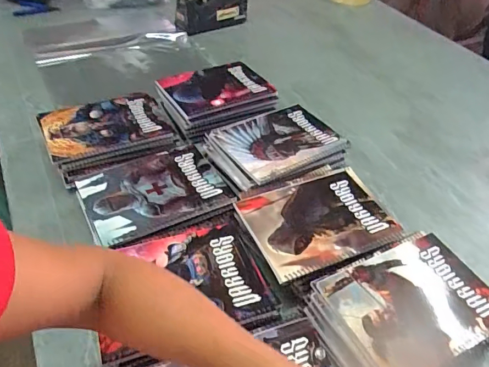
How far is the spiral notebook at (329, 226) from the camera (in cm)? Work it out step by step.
Endpoints: (234, 204), (402, 231)
Real size ≈ 24.4 cm
Size in pixels = sqrt((402 - 234)^2 + (231 - 204)^2) = 170 px
Focal length ≈ 440 px
Depth = focal length * real size / size in pixels = 440 * 24.4 / 170 = 63.2 cm
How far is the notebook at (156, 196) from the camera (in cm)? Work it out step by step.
Endpoints: (87, 223), (219, 172)
Real size ≈ 21.2 cm
Size in pixels = sqrt((219 - 87)^2 + (223 - 172)^2) = 142 px
Depth = focal length * real size / size in pixels = 440 * 21.2 / 142 = 65.7 cm
